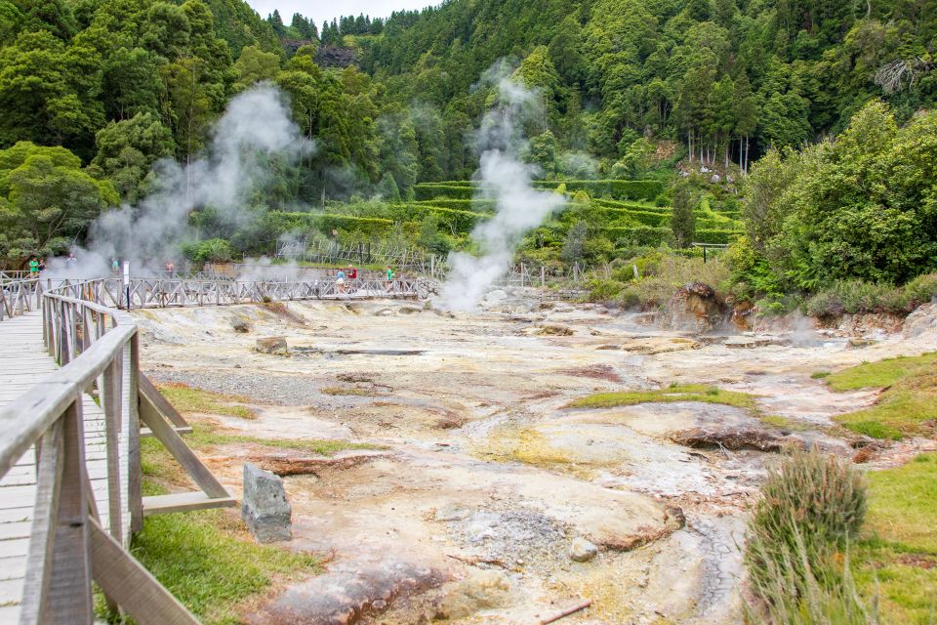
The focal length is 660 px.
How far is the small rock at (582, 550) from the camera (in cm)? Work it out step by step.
Edge pixels: (569, 550), (598, 550)
Real span ≈ 27.0 cm
Apparent span = 598 − 569 = 29 px
Distance = focal length × real span / apparent span = 660 × 27.0 / 29 = 614.5 cm
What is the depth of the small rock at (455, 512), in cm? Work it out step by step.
Edge pixels: (435, 512), (471, 512)
Real span ≈ 35.5 cm
Apparent span = 471 − 435 = 36 px
Distance = focal length × real span / apparent span = 660 × 35.5 / 36 = 650.8 cm
